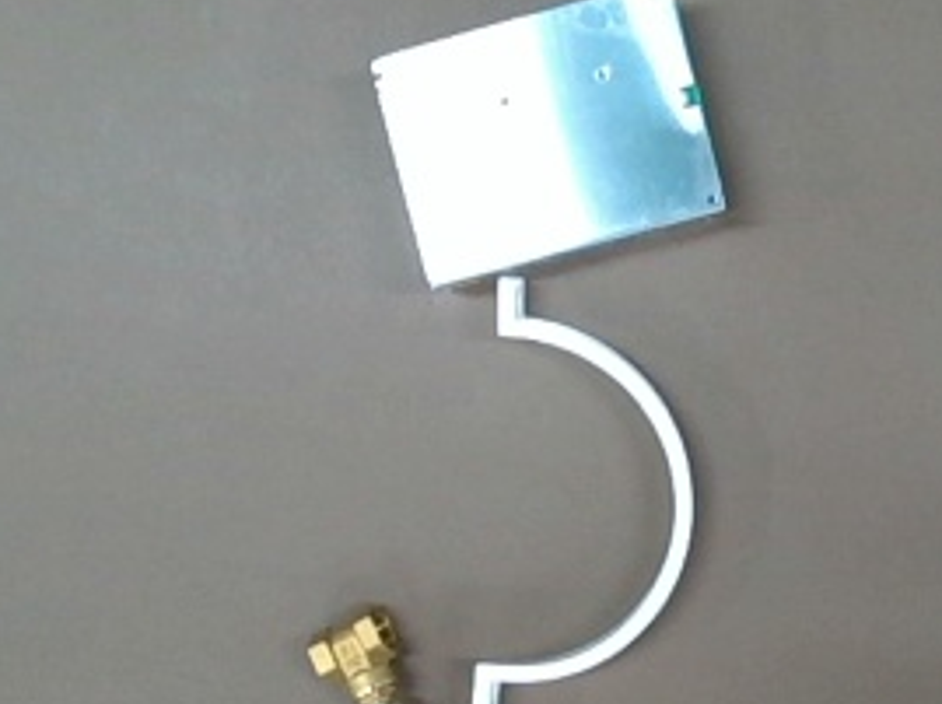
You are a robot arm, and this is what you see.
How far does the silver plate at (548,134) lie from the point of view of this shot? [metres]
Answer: 0.57m.
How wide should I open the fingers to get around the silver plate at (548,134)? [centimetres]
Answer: 13cm.
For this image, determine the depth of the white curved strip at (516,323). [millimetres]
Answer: 593mm.
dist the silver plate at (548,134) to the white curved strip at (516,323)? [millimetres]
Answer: 82mm.
